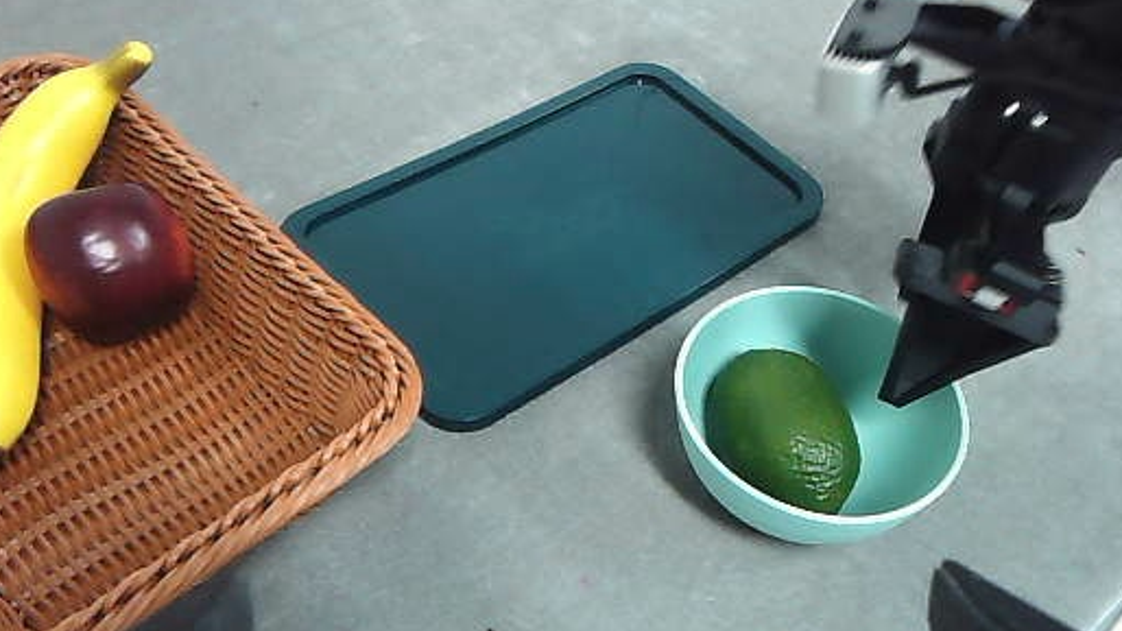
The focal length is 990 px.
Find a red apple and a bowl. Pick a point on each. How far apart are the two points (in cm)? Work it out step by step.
Red apple: pixel (110, 258), depth ≈ 40.9 cm
Bowl: pixel (911, 444), depth ≈ 42.6 cm
Gap across the image ≈ 34.4 cm
Depth gap = 42.6 - 40.9 = 1.7 cm
Straight-line distance = sqrt(gap across the image^2 + depth gap^2) = sqrt(34.4^2 + 1.7^2) = 34.4 cm
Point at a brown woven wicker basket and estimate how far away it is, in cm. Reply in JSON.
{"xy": [173, 444], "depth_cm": 42.0}
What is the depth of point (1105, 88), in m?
0.337
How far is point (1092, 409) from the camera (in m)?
0.486
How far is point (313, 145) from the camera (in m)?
0.557
